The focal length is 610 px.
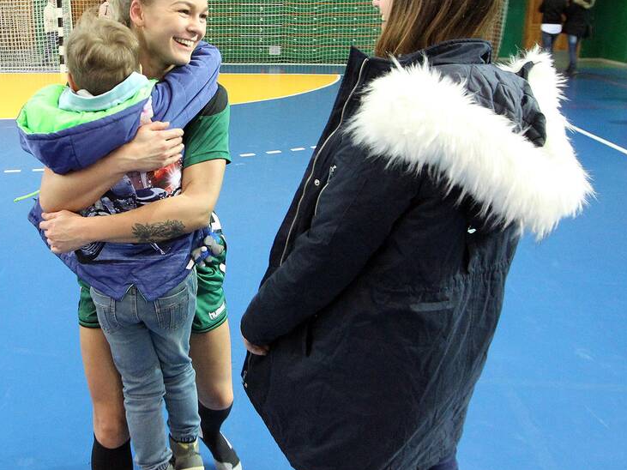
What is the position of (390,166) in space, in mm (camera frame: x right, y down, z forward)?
(124, -111, 1007)

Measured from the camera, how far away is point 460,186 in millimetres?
1026

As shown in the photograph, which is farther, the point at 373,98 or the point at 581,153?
the point at 581,153

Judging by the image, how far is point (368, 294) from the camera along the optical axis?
112 centimetres

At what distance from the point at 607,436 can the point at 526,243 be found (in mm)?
2030

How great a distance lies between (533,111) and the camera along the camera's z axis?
1.17 m

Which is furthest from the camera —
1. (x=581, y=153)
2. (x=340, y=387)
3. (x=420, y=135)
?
(x=581, y=153)

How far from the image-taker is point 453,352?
1223 mm

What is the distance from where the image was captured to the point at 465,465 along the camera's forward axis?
213cm

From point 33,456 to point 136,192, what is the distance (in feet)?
3.91

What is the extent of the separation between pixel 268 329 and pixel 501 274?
475 mm

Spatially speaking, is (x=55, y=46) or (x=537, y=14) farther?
(x=537, y=14)

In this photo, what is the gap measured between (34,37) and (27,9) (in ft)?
2.03

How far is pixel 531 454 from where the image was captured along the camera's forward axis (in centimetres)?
219

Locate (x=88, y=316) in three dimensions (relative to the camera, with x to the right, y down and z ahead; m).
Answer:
(-0.58, 0.21, 1.53)

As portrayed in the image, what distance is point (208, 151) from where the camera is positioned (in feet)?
4.96

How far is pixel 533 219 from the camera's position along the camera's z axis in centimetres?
111

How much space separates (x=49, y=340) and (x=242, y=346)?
35.0 inches

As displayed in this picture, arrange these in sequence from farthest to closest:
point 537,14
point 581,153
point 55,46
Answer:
point 537,14 > point 55,46 > point 581,153

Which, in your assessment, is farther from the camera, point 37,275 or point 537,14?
point 537,14

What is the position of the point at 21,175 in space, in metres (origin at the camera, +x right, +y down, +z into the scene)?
(-2.52, -0.52, 5.08)

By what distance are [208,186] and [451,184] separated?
0.69 meters

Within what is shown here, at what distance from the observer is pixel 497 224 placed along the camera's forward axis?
1.11m
